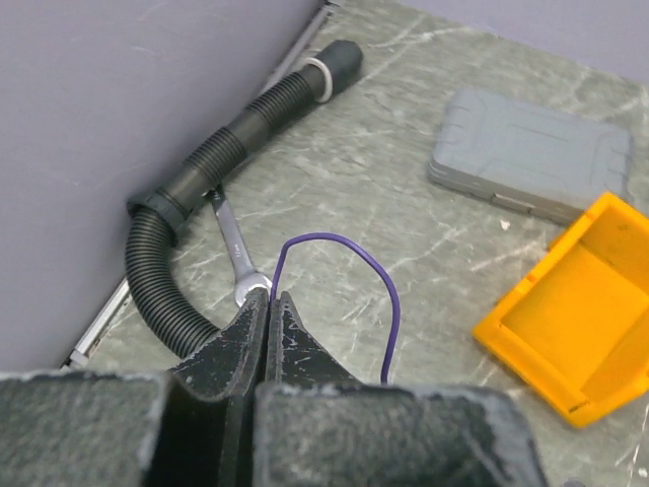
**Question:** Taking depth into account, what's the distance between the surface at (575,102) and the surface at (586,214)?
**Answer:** ~8.7 inches

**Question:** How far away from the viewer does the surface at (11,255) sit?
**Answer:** ~13.8 inches

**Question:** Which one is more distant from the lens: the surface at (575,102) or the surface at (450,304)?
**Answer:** the surface at (575,102)

